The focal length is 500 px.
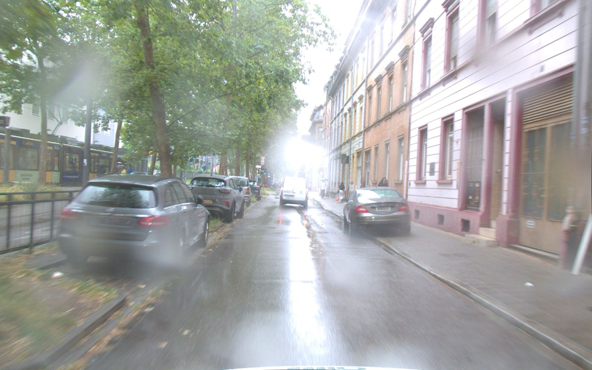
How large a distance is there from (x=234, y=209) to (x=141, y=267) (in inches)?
371

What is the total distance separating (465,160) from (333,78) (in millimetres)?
44991

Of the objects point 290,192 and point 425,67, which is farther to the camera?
point 290,192

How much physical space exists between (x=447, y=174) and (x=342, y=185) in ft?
75.7

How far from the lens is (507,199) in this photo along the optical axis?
11468mm

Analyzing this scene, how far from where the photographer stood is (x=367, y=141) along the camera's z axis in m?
31.5

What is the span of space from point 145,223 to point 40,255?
8.18ft

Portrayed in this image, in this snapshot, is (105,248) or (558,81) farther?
(558,81)

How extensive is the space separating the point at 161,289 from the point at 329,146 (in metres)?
50.2

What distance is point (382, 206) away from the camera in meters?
14.4

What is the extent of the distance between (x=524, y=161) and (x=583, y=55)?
3.05 metres

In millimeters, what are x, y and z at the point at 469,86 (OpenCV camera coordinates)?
(4819, -2609, 14222)

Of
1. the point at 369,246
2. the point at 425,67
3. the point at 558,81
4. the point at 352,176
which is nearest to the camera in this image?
the point at 558,81

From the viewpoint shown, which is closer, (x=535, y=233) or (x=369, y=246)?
(x=535, y=233)

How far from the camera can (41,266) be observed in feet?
22.2

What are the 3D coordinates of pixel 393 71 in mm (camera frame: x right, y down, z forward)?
(4587, -5213, 24590)

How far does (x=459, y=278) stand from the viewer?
809 cm

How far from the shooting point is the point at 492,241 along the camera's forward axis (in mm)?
11560

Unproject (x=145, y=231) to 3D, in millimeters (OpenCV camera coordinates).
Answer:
(-2257, 686, 7253)

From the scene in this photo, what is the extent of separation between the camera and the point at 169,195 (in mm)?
7356

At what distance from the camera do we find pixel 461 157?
47.9ft

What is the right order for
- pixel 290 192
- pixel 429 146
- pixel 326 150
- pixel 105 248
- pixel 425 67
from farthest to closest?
pixel 326 150, pixel 290 192, pixel 425 67, pixel 429 146, pixel 105 248

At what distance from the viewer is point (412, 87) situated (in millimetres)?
20584
